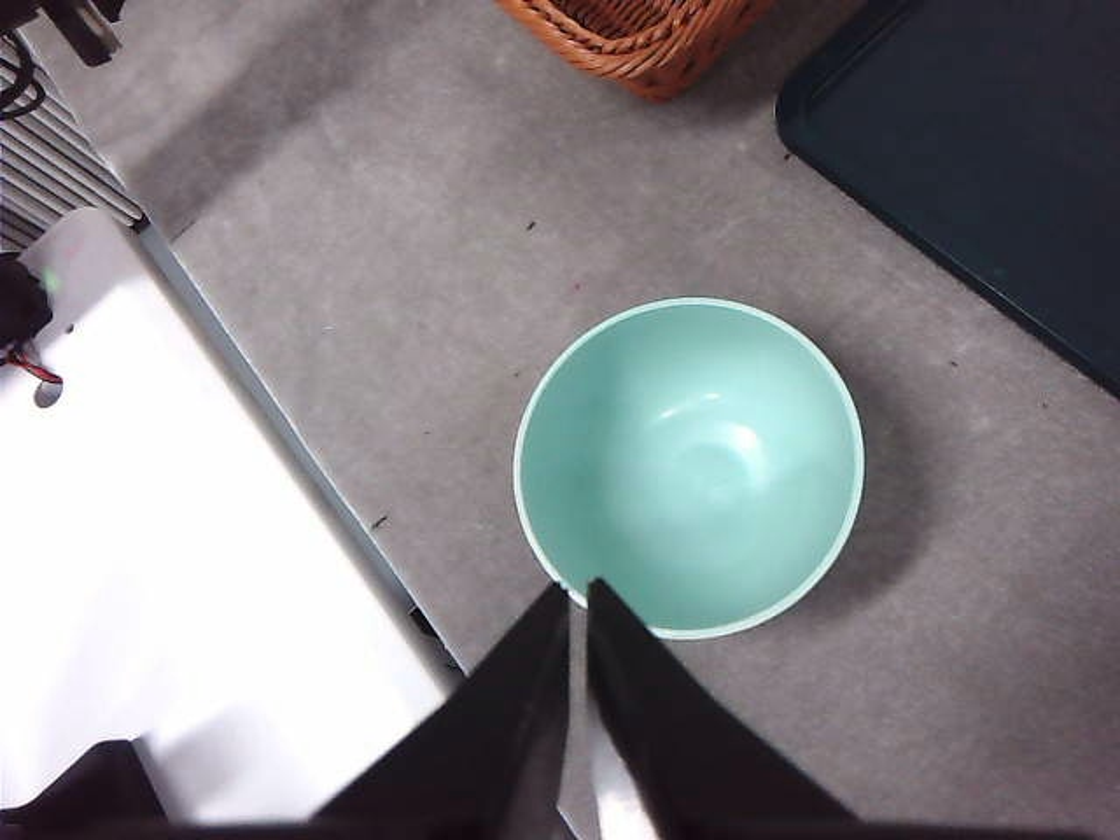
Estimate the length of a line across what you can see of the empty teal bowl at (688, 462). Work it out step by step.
Physical size ≈ 12.4 cm
Opposite edges: (531, 399), (850, 531)
Size in pixels = √((850 − 531)² + (531 − 399)²) = 345 px
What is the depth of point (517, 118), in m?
0.406
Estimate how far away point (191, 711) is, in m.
0.353
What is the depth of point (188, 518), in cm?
38.7
